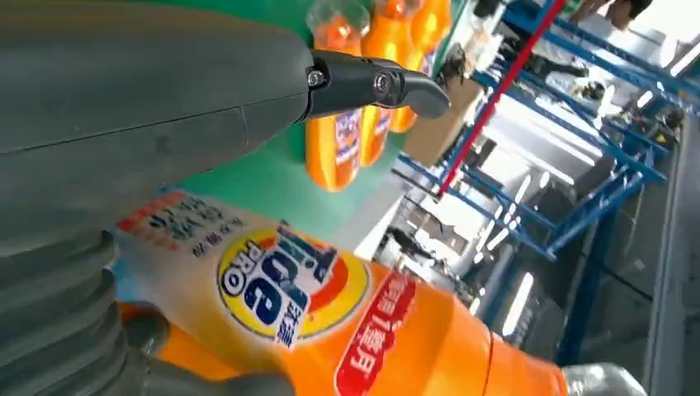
From this vantage point, how far off is the surface at (338, 40)? Measure in mm.
=> 328
